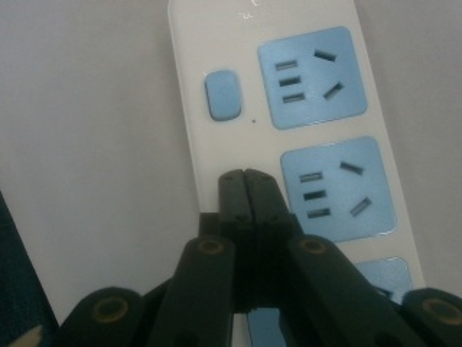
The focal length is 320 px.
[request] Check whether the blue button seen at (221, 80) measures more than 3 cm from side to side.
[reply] No
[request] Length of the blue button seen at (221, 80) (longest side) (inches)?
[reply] 0.7 in
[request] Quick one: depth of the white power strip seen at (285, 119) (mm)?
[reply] 112 mm
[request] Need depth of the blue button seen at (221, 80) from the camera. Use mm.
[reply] 115 mm
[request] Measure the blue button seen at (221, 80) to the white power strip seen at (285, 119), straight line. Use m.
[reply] 0.027 m
